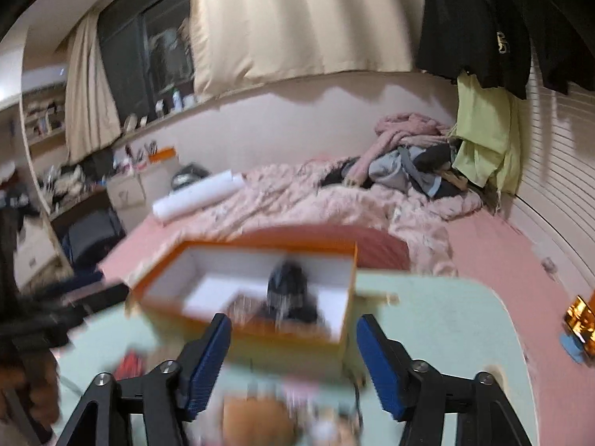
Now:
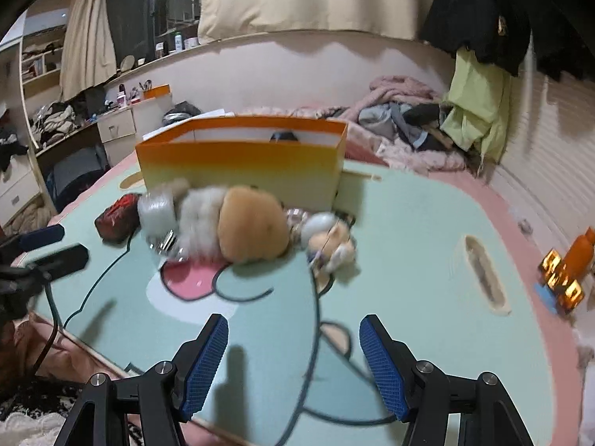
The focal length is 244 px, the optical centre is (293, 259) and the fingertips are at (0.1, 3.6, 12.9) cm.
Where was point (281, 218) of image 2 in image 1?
[284, 419]
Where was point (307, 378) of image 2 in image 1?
out of view
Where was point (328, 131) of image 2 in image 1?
[337, 252]
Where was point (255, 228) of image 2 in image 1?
[258, 440]
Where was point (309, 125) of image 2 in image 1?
[315, 247]
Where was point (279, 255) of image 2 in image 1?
out of view
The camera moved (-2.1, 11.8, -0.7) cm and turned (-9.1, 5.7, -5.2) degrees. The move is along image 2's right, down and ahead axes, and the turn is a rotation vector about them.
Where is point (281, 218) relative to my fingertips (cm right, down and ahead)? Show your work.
Same point in image 1: (284, 419)
Lens distortion: too large to triangulate
Depth ≈ 18.2 cm
Right of the camera = (x - centre x) × depth / focal length = (281 - 293) × 18.2 / 244 = -0.9 cm
Down from the camera = (y - centre y) × depth / focal length = (218 - 259) × 18.2 / 244 = -3.1 cm
From the fingertips = (right, down, depth) - fingertips = (-0.9, -3.1, 18.2) - (0.1, 3.6, 12.9) = (-1.0, -6.7, 5.3) cm
Is that point where the fingertips would close? no
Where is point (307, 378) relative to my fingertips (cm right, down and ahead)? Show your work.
Same point in image 1: out of view, so can't triangulate
Depth ≈ 11.7 cm
Right of the camera ≈ 0.7 cm
Down from the camera ≈ 6.3 cm
From the fingertips = (right, down, depth) - fingertips = (0.7, 6.3, 11.7) - (0.1, 3.6, 12.9) = (0.6, 2.7, -1.2) cm
Is that point where the fingertips would close? no
